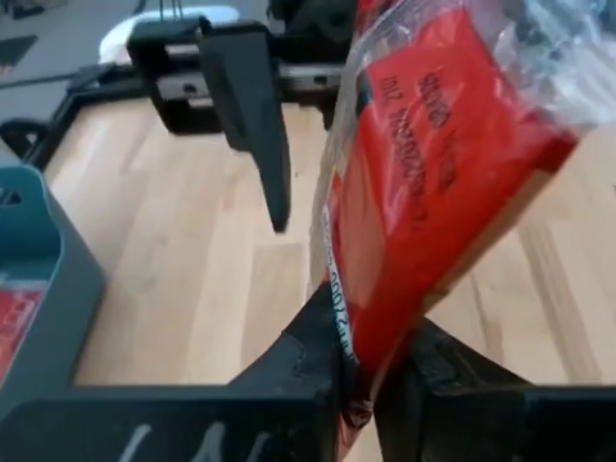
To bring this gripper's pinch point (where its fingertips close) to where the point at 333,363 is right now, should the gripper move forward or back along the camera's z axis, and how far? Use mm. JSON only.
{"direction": "back", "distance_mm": 44}

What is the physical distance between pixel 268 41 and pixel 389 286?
150 mm

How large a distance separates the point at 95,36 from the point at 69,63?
325 mm

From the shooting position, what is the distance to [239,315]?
36.2cm

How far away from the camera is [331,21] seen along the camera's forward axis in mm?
182

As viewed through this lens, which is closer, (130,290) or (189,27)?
(189,27)

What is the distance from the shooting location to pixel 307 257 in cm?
38.6

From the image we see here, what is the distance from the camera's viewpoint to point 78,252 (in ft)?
1.174

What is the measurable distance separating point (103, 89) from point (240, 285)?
1.386 ft

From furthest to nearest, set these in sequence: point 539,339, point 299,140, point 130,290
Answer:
1. point 299,140
2. point 130,290
3. point 539,339

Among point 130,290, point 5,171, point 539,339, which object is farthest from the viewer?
point 130,290

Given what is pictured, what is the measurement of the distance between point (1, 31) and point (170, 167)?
3.769 m

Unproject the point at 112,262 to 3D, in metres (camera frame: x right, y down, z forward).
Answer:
(-0.200, 0.032, 0.426)

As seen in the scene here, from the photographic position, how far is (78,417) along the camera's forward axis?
0.115ft

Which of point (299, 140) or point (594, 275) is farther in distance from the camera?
point (299, 140)

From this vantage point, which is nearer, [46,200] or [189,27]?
[189,27]

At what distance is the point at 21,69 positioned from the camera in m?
2.728

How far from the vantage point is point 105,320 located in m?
0.383

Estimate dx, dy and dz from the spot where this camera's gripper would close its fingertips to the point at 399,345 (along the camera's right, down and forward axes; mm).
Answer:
(3, -1, -41)

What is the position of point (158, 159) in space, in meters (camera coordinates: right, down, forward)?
(-0.185, -0.088, 0.517)

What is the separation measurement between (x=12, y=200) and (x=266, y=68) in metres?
0.320

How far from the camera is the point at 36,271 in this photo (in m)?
0.414

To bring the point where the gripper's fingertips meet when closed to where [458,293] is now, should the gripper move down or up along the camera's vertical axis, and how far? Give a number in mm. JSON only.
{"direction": "down", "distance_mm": 31}

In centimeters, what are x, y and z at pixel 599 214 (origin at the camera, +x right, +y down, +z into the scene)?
(25.6, -1.4, 35.8)

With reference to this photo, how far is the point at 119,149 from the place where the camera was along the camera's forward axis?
54.4 centimetres

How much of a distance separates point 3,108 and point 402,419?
10.052ft

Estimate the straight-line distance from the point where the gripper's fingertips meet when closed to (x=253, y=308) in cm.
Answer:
26.5
